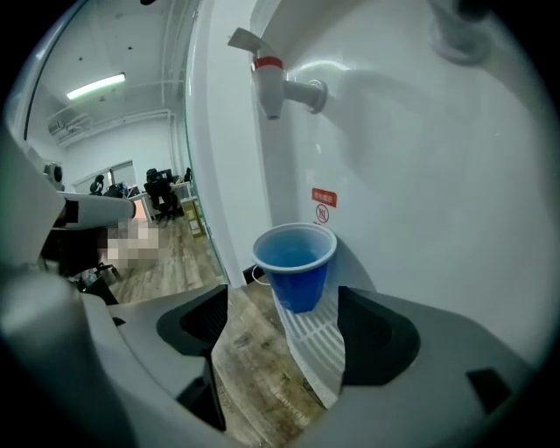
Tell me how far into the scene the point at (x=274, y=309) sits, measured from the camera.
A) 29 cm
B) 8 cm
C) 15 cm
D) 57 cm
D)
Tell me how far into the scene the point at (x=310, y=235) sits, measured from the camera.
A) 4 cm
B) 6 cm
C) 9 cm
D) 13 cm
D)
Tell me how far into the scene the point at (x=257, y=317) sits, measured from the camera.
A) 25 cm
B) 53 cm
B)
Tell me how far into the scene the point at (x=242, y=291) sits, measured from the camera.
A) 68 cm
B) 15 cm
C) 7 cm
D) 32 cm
A)
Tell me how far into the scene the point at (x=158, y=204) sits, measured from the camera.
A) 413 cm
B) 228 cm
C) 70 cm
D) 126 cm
B)
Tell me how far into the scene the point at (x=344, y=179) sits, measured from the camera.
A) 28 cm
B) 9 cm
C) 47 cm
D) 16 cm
B)
